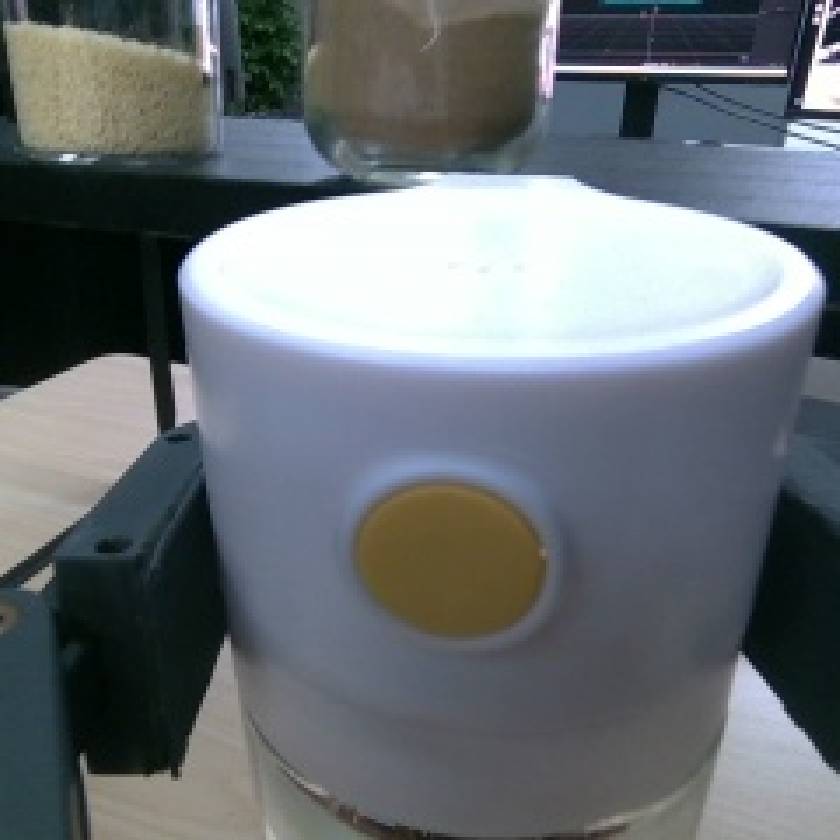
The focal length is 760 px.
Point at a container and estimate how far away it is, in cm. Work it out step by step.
Position in the image: (113, 61)
Opposite edges: (8, 80), (218, 80)
Size in pixels = 218 - 8 = 210 px
Actual size ≈ 5.4 cm
Depth = focal length × actual size / size in pixels = 760 × 5.4 / 210 = 19.5 cm
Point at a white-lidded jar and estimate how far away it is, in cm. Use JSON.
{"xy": [502, 351], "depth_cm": 5.3}
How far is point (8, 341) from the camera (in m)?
1.496
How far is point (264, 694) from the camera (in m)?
0.077
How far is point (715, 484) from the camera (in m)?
0.061
